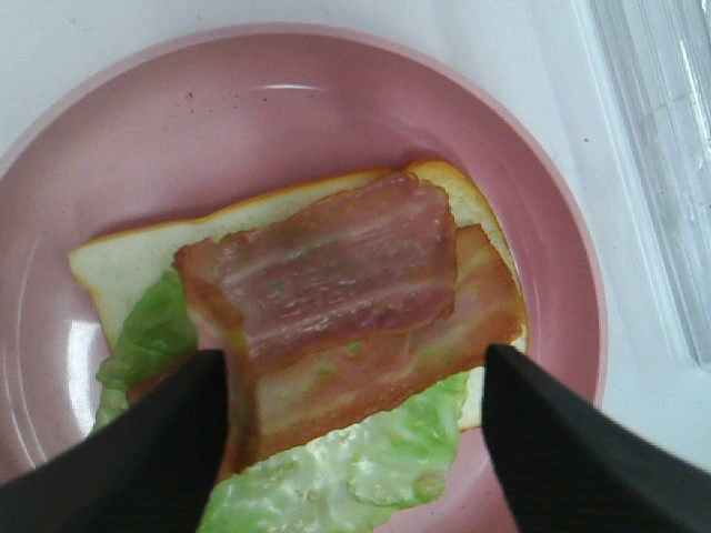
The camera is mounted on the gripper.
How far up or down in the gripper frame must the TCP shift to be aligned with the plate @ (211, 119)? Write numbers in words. up five centimetres
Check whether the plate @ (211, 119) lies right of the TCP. no
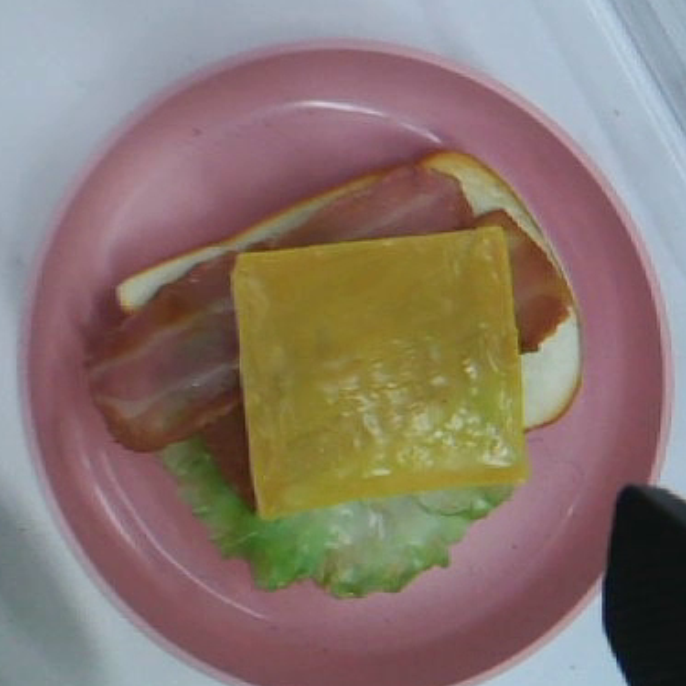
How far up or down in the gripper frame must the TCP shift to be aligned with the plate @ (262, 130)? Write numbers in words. up two centimetres
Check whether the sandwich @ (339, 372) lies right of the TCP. yes
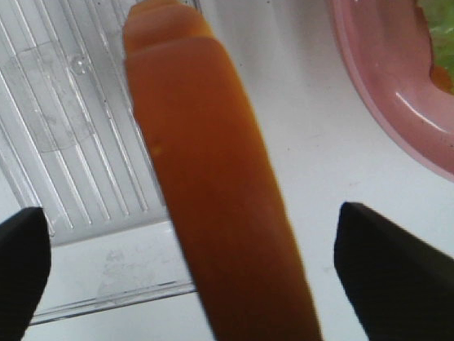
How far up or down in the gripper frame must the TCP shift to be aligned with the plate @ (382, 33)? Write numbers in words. up five centimetres
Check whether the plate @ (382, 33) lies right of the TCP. yes
